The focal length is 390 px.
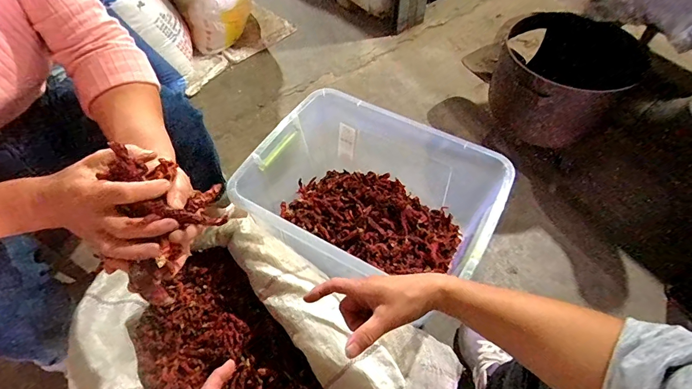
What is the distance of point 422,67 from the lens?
1.46 metres

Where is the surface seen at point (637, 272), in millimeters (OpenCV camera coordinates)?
(694, 186, 926)

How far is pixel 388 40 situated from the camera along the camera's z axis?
4.945 ft

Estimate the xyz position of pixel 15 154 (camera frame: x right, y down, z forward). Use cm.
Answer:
(-52.5, -6.4, 61.7)

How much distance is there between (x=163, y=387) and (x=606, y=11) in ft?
3.93

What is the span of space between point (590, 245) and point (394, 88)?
2.471 feet

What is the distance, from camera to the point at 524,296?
15.79 inches

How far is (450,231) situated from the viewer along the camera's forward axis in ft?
3.17

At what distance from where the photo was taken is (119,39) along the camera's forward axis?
535 mm

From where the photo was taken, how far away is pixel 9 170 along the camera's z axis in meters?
0.61

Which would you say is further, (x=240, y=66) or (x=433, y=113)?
(x=240, y=66)

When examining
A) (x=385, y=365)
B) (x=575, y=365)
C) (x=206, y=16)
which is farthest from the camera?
(x=206, y=16)

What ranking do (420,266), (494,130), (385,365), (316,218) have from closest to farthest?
(385,365) < (420,266) < (316,218) < (494,130)

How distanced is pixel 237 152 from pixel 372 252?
57.1 cm

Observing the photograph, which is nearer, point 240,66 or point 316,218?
point 316,218

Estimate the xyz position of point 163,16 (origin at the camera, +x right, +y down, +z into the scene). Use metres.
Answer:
(-0.586, -0.573, 1.249)

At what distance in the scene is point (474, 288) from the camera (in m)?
0.41

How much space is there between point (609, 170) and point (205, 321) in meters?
1.11

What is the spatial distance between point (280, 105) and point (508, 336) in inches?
42.50

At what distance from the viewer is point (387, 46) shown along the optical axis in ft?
4.90

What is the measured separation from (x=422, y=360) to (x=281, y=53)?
3.953 feet

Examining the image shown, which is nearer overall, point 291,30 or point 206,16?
point 206,16

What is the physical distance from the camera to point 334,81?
1.36 metres
